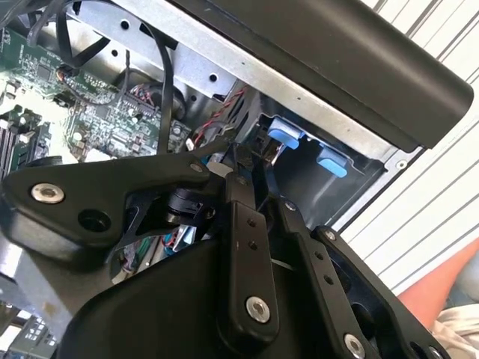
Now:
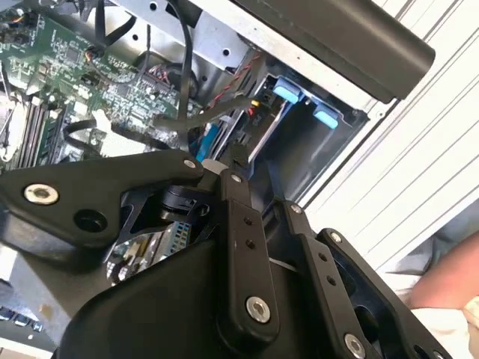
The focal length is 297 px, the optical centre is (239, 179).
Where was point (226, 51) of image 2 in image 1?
[213, 77]
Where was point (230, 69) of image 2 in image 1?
[219, 97]
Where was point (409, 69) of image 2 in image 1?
[440, 112]
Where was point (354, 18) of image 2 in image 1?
[371, 50]
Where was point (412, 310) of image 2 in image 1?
hidden
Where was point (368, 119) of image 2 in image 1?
[385, 169]
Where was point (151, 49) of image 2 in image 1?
[132, 66]
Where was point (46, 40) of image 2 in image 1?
[13, 57]
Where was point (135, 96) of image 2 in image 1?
[116, 117]
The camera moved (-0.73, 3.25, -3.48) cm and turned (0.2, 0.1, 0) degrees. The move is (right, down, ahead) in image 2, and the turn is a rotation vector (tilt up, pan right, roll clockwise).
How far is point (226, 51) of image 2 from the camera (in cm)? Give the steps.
Same point in image 1: (213, 77)
Lens distortion: small
With the camera's turn undone = (213, 77) rotated by (-0.2, -0.1, 0) degrees = (213, 78)
Shift in y = 78 - 51 = 27 px
Pixels from centre = 78 - 179 = -101 px
Depth = (focal length × move down - pixels from centre × move ahead) / shift = (297 × 3.25 - (-101) × (-3.48)) / 27 = (965.25 - 351.48) / 27 = 613.77 / 27 = 22.7 cm
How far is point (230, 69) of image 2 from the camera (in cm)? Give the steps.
Same point in image 1: (219, 97)
Lens distortion: small
With the camera's turn undone = (219, 97) rotated by (-0.2, -0.1, 0) degrees = (218, 98)
Shift in y = 98 - 69 = 29 px
Pixels from centre = 98 - 179 = -81 px
Depth = (focal length × move down - pixels from centre × move ahead) / shift = (297 × 3.25 - (-81) × (-3.48)) / 29 = (965.25 - 281.88) / 29 = 683.37 / 29 = 23.6 cm
